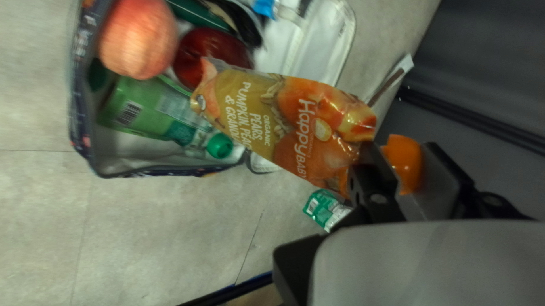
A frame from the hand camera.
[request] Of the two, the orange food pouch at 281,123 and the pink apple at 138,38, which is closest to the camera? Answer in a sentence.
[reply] Between the orange food pouch at 281,123 and the pink apple at 138,38, the one more in the foreground is the orange food pouch.
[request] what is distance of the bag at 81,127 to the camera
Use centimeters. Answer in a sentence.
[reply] From the viewpoint of this photo, the bag at 81,127 is 23.8 centimeters away.
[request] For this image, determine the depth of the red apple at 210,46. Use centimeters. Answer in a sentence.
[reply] From the viewpoint of this photo, the red apple at 210,46 is 29.9 centimeters away.
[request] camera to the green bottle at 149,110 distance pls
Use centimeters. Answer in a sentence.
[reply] In this image, the depth of the green bottle at 149,110 is roughly 31.7 centimeters.
